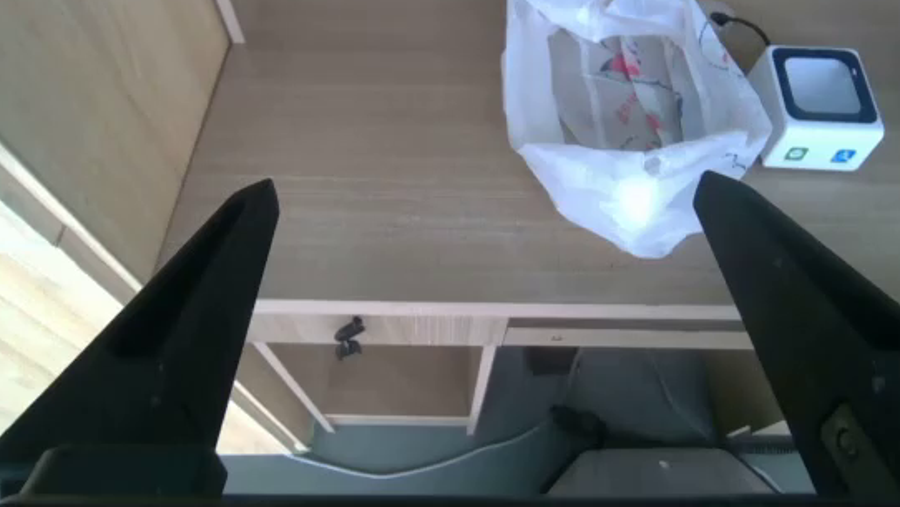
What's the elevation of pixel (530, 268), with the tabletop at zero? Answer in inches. about 0.0in
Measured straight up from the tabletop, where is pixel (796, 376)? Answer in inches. about 13.2in
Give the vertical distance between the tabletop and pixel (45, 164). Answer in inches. about 6.0in
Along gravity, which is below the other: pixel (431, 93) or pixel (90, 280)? pixel (431, 93)
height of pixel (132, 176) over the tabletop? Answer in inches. about 2.7in
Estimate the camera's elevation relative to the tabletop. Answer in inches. about 16.9in
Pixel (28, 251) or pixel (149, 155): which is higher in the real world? pixel (28, 251)
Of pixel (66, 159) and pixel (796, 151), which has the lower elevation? pixel (796, 151)
